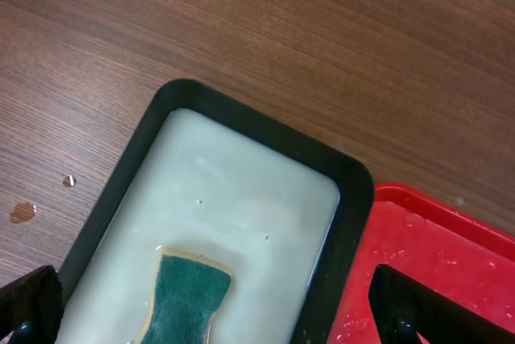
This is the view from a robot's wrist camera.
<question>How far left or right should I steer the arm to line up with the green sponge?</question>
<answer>left 1.8 centimeters</answer>
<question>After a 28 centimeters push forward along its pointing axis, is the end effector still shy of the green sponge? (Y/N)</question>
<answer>N</answer>
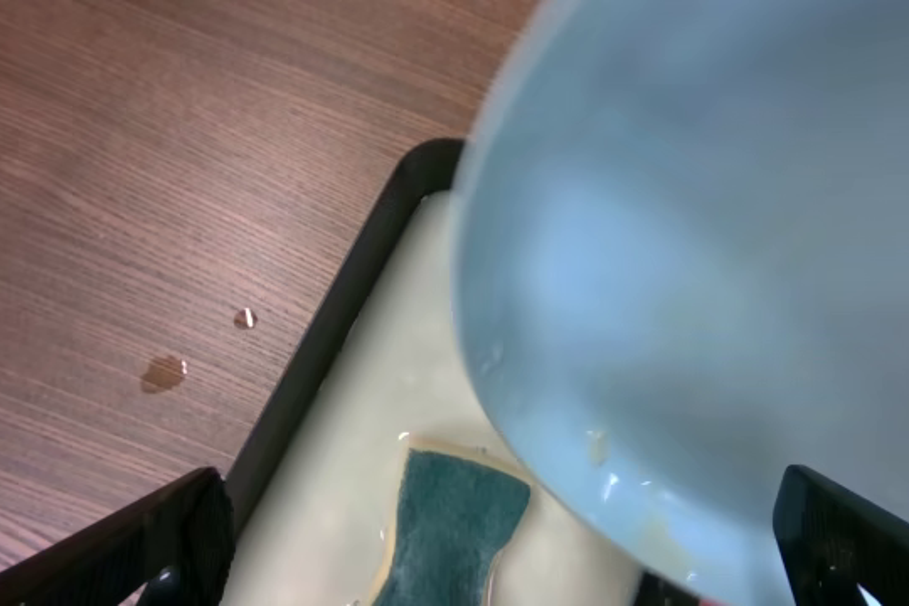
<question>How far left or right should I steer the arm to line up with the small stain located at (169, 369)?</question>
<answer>left 15.0 centimeters</answer>
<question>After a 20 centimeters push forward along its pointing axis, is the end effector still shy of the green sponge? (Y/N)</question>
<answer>N</answer>
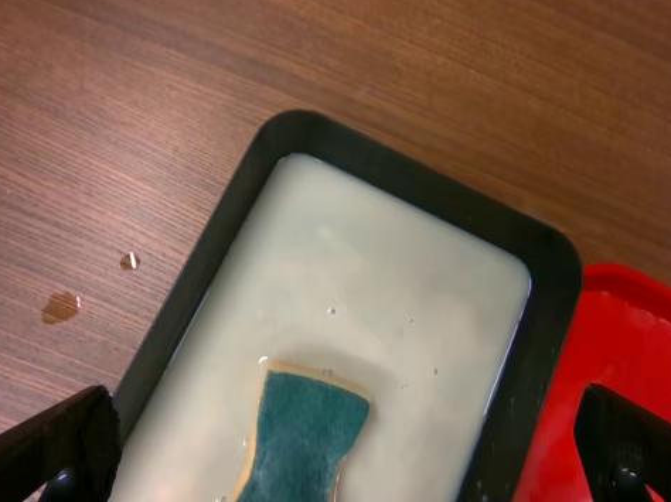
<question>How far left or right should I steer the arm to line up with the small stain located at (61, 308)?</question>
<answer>left 15.2 centimeters</answer>
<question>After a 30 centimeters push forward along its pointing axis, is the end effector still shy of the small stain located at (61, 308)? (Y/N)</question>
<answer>N</answer>
